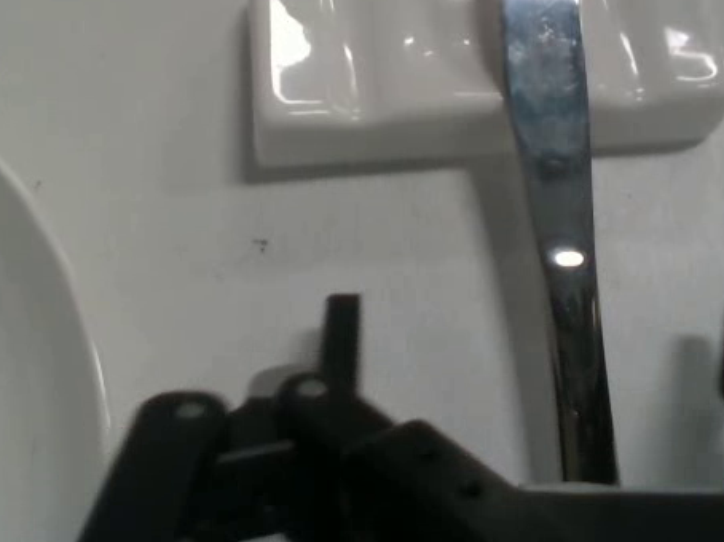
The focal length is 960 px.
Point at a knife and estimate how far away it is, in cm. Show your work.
Position in the image: (558, 157)
Edges: (517, 142), (589, 135)
Apparent size = sqrt((589 - 517)^2 + (142 - 135)^2) = 72 px
True size: about 1.5 cm
Distance = focal length * true size / apparent size = 960 * 1.5 / 72 = 20.0 cm
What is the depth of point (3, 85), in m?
0.225
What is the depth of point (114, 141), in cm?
22.2
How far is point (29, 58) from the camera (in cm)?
22.8
